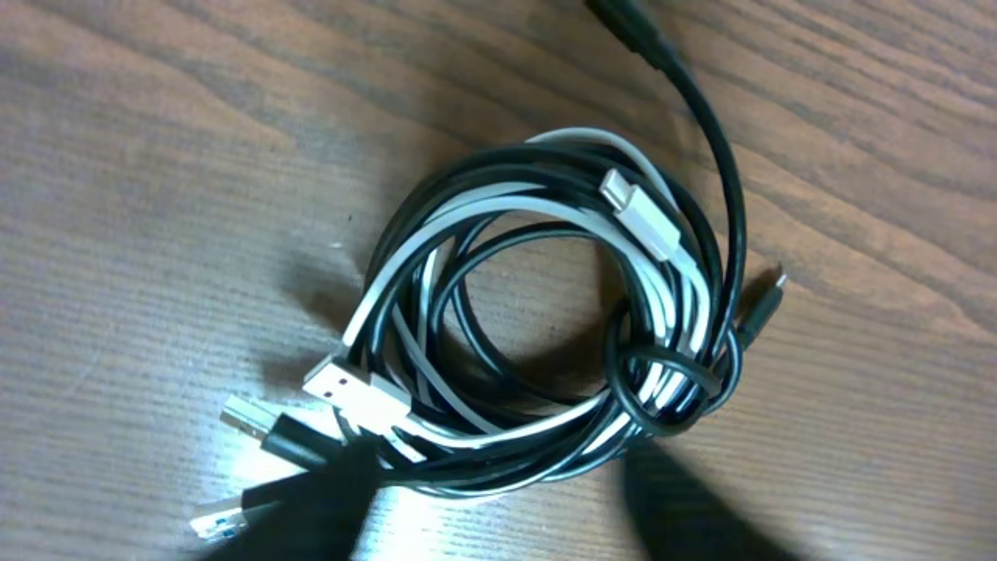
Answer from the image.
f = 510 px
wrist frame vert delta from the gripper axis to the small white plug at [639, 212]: up: 36 mm
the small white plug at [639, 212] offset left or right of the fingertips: right: 32 mm
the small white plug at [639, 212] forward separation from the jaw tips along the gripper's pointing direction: 39 mm
